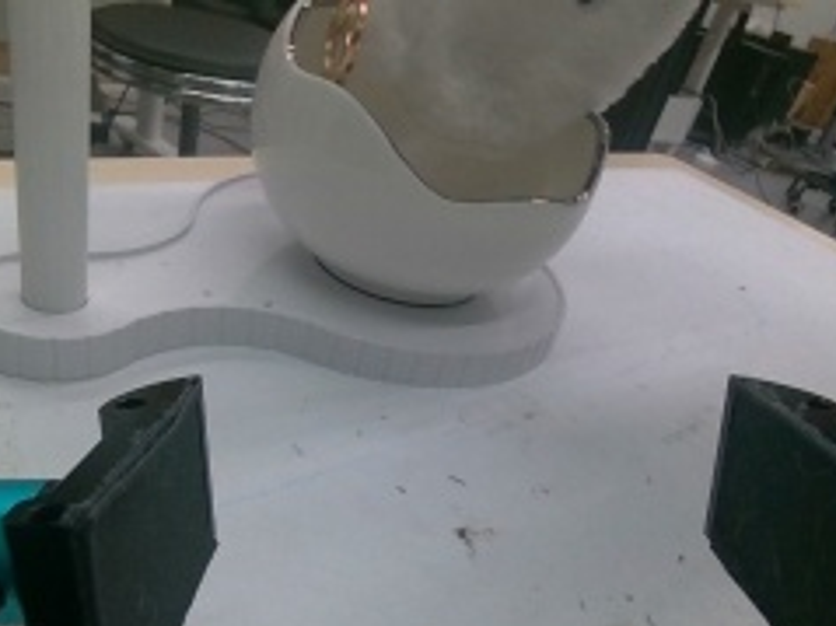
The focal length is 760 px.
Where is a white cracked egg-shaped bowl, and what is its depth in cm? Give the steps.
Pixel: (428, 218)
Edge pixels: (254, 111), (568, 239)
Apparent size = sqrt((568 - 254)**2 + (239 - 111)**2) = 339 px
Physical size ~ 12.4 cm
Depth = focal length * physical size / apparent size = 760 * 12.4 / 339 = 27.8 cm
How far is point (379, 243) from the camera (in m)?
0.27
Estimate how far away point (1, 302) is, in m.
0.24
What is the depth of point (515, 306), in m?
0.33
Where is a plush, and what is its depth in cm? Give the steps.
Pixel: (501, 68)
Edge pixels: (358, 75), (638, 75)
Apparent size = 638 - 358 = 280 px
Physical size ~ 9.7 cm
Depth = focal length * physical size / apparent size = 760 * 9.7 / 280 = 26.3 cm
